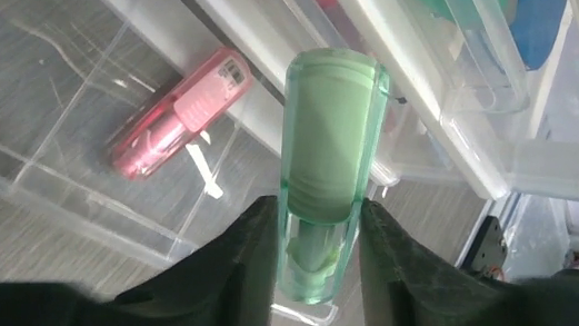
Query: If a divider is placed between the pink pen at pixel (183, 112) and the green pen at pixel (338, 80), on which side of it in the image does the green pen at pixel (338, 80) end up, left or right?
Result: right
Query: If sunlight bounced off a mirror at the green pen at pixel (338, 80) and landed on the pink pen at pixel (183, 112), which way in the frame would the reflected light travel, right or left?
Result: left
Query: A helper must lay a rope straight from the camera to one object. Which requires the longest rope, the pink pen at pixel (183, 112) or the green pen at pixel (338, 80)?
Result: the pink pen
